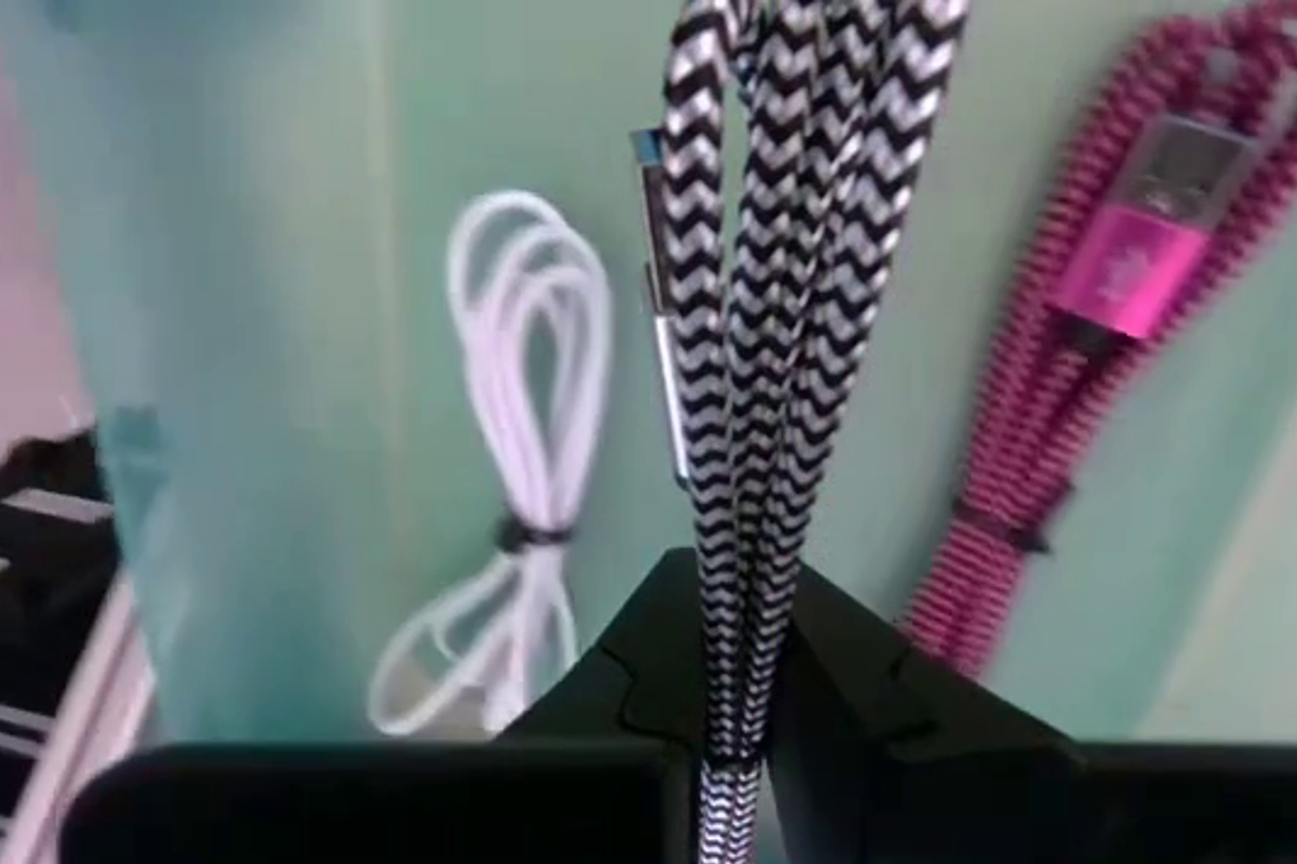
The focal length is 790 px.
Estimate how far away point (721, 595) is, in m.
0.079
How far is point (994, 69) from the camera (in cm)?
11.9
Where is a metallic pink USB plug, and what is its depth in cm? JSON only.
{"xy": [1188, 166], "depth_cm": 10.7}
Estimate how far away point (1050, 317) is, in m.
0.123
